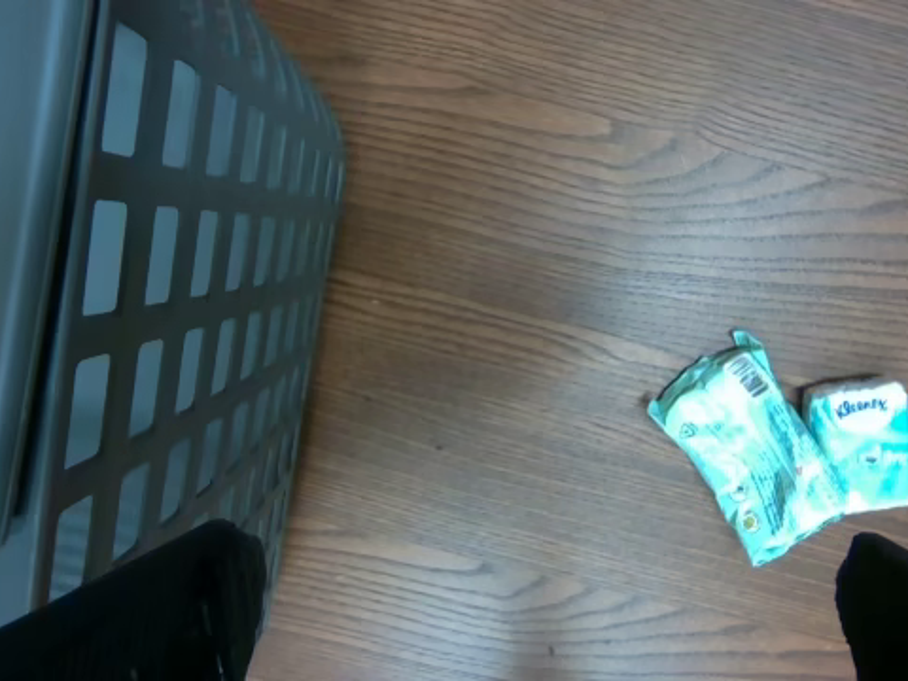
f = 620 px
> What do the fingertips have to move, sideways, up/down and forward/back, to reach the grey lattice basket at (199, 209) (mm)? Digits only. Count right and up and forward as positive.
[-98, +30, +101]
> How far must the jaws travel forward to reach the level of the teal foil packet at (721, 409) (mm)? Digits only.
233
> Is the teal foil packet at (721, 409) positioned to the left or right of the gripper in this frame?
right
